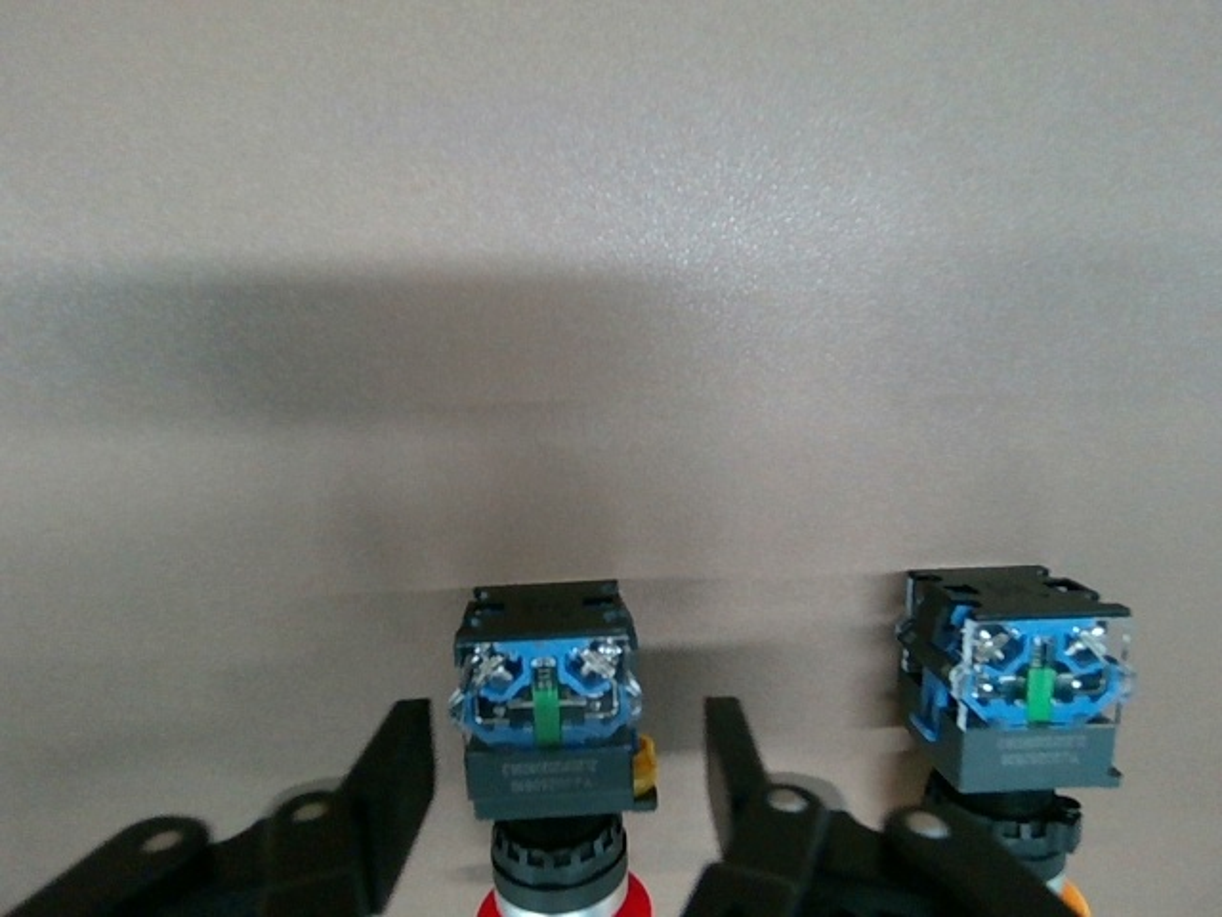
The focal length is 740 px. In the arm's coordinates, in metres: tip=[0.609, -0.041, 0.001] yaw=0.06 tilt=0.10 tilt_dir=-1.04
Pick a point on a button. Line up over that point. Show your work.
Button: pixel (547, 719)
Going straight down, the gripper lands at: (566, 730)
Offset right in the image: about -0.003 m
Offset up in the image: about 0.018 m
Image right, in the arm's axes = (cos(yaw), sin(yaw)) = (cos(0.06), sin(0.06)) = (0.998, 0.060)
Image up, in the arm's axes = (-sin(yaw), cos(yaw)) = (-0.060, 0.998)
Move = offset right * image right + offset up * image up = -0.003 * (0.998, 0.060) + 0.018 * (-0.060, 0.998) = (-0.004, 0.018) m
New position = tip + move = (0.609, -0.041) + (-0.004, 0.018) = (0.605, -0.023) m
Length of the move = sqrt((-0.004)^2 + 0.018^2) = 0.018 m
Lined up before moving (within 0.02 m)? 0.018 < 0.02, so yes
